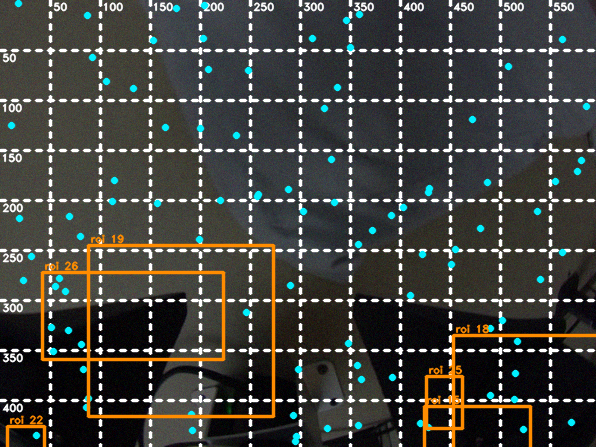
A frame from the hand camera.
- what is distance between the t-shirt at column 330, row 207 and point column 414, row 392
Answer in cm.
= 12.1
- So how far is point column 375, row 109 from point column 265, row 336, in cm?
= 16.6
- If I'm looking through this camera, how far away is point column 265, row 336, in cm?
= 18.7
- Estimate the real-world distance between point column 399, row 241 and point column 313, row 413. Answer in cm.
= 14.0
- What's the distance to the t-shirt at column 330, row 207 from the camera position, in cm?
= 17.2
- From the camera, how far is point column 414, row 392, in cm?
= 6.6
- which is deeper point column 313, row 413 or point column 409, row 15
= point column 313, row 413
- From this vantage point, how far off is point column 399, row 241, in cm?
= 18.1
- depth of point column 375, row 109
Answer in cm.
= 16.2
